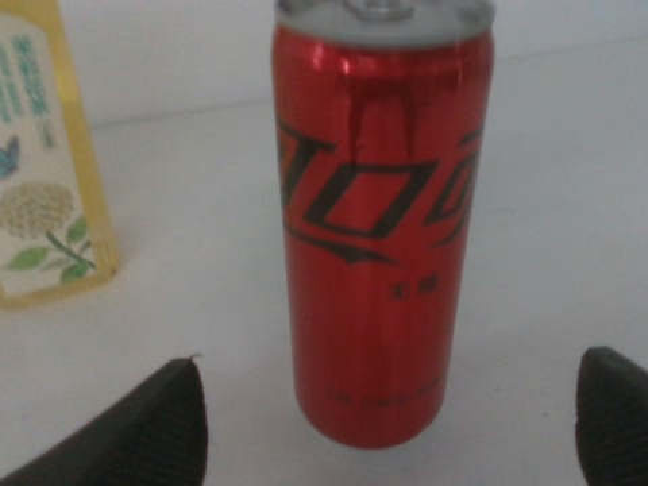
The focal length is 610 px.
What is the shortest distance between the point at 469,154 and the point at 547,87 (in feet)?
1.28

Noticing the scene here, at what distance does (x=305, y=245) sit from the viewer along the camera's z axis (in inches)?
6.70

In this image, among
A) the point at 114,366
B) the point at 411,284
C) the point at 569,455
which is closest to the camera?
the point at 411,284

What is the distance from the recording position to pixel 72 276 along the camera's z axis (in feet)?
0.93

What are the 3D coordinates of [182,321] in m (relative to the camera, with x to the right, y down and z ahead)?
(-0.061, 0.035, 0.273)

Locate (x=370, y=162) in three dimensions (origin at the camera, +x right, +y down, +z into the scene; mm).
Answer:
(11, -19, 144)

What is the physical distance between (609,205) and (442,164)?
244mm

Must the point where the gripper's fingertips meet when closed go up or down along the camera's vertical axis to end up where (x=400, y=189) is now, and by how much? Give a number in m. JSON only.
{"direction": "up", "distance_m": 0.044}

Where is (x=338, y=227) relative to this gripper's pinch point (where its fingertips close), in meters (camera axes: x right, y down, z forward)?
(-0.009, -0.035, 0.040)

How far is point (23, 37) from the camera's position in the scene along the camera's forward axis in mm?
224

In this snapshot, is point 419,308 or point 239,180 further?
point 239,180

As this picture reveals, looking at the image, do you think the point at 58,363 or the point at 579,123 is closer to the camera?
the point at 58,363

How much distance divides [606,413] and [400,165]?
0.07 m

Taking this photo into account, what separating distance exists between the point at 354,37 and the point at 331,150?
26 mm

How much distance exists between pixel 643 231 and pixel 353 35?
26.1 cm

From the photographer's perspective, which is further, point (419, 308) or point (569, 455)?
point (569, 455)

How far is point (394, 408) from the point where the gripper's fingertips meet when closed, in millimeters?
89

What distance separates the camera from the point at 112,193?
365 mm

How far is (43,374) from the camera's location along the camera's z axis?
250 mm

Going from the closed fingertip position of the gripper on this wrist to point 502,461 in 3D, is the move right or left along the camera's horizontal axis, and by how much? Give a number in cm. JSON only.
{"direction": "right", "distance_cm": 5.0}

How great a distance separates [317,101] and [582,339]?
0.18 metres

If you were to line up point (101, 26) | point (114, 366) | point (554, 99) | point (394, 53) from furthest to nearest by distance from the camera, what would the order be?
point (554, 99) > point (101, 26) > point (114, 366) > point (394, 53)

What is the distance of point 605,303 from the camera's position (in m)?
0.28

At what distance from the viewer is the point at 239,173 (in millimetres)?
385

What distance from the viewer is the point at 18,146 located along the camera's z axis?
0.795 feet

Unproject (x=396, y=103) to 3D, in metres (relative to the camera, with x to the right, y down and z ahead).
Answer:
(0.016, -0.031, 0.136)

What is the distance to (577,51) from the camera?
586 millimetres
